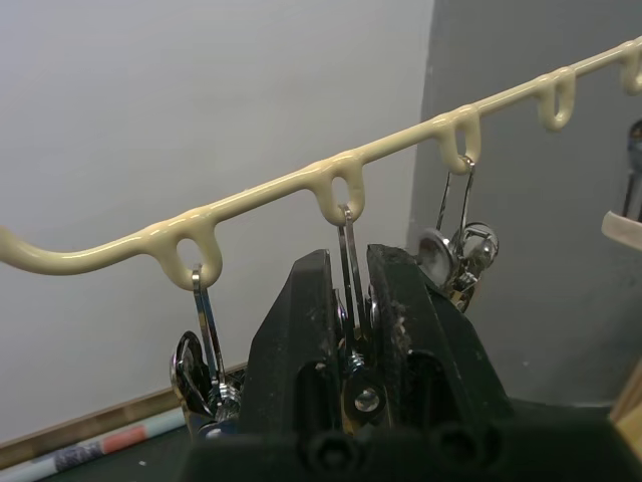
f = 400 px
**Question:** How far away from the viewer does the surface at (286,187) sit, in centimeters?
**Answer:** 10.6 cm

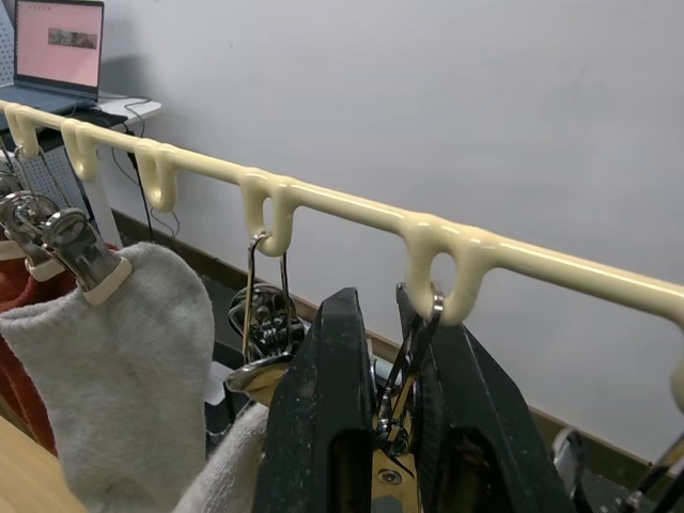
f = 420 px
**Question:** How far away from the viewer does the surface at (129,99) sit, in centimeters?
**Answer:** 99.5 cm

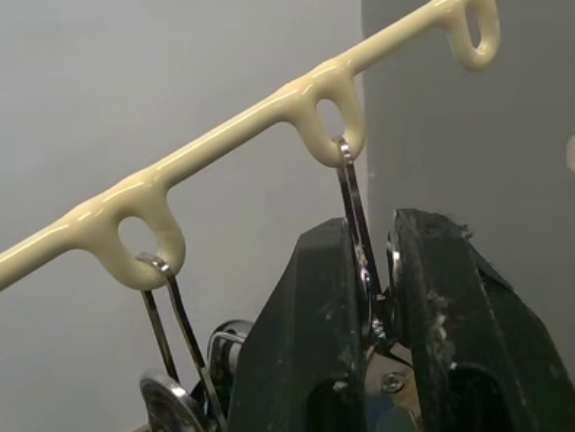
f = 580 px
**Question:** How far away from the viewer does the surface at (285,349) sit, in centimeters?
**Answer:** 7.0 cm

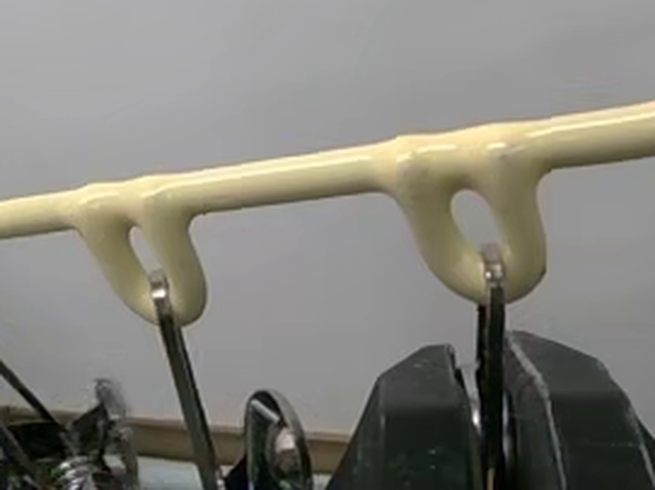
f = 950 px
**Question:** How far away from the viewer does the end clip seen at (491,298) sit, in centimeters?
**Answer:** 10.3 cm

